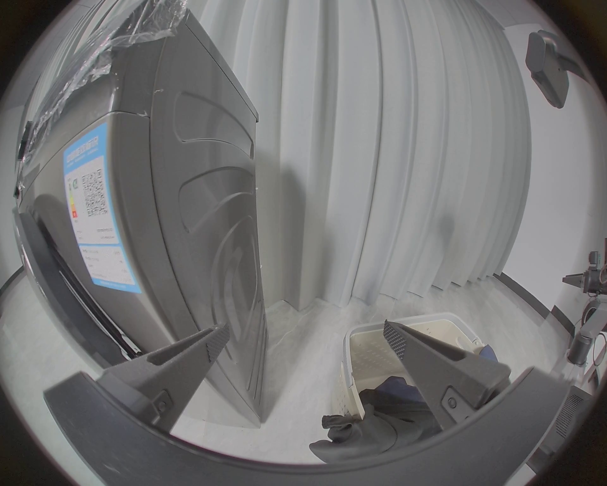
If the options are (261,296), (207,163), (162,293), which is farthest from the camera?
(261,296)

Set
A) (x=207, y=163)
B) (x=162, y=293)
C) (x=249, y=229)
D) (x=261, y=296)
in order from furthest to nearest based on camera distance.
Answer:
1. (x=261, y=296)
2. (x=249, y=229)
3. (x=207, y=163)
4. (x=162, y=293)

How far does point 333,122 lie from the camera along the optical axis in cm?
55.2

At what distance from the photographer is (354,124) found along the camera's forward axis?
0.529 m

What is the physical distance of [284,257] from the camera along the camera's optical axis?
29.70 inches

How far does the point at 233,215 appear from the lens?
0.256 meters

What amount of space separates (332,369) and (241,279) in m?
0.545

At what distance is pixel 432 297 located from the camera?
2.985ft

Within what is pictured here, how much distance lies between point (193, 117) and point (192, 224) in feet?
0.336

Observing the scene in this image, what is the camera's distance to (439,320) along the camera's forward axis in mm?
370

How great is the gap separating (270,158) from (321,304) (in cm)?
76.3

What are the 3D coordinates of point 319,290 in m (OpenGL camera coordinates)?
(0.093, -0.267, -0.894)

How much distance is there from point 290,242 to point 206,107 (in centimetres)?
59.5

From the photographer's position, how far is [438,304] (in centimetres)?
84.2

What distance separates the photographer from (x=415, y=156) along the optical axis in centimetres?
62.2

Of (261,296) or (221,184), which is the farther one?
(261,296)

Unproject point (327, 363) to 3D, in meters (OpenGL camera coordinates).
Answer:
(0.097, -0.487, -0.570)

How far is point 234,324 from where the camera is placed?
24.8 centimetres

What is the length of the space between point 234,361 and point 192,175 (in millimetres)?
277

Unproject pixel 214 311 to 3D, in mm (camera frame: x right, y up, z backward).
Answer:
(-108, -85, -179)

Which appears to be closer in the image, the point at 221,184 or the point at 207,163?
the point at 207,163

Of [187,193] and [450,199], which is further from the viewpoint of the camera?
[450,199]

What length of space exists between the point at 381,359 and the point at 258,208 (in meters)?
0.676
